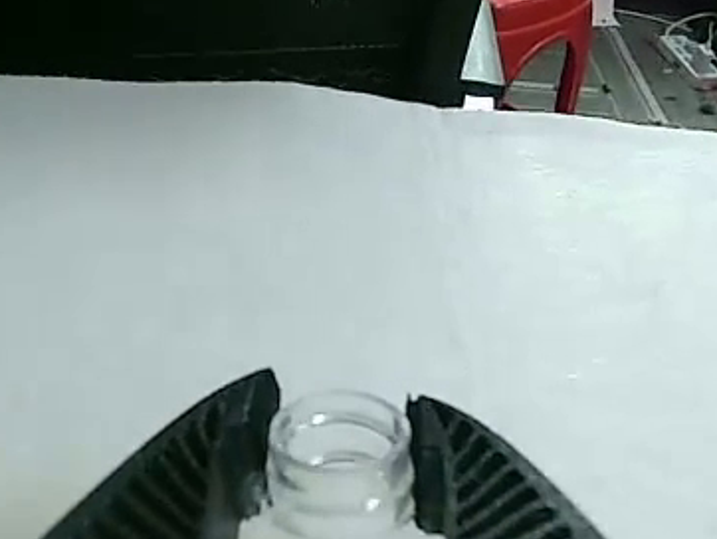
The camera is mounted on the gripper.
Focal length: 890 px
What distance is the spot at column 284, row 252 from the camera at?
Looks like 11.9 in.
Which is further off, the spot at column 557, row 181 or the spot at column 359, row 48?
Farther: the spot at column 359, row 48
Distance from camera: which is greater, the spot at column 472, row 510 or the spot at column 640, row 282?
Probably the spot at column 640, row 282.
Could you estimate how far the spot at column 214, row 357 is from the camera?
Estimated at 10.3 in.
Distance, the spot at column 284, row 252 to the spot at column 391, row 474?
Straight line: 7.1 in.
What's the distance to the spot at column 391, row 474 from the camera position?
5.0 in from the camera.
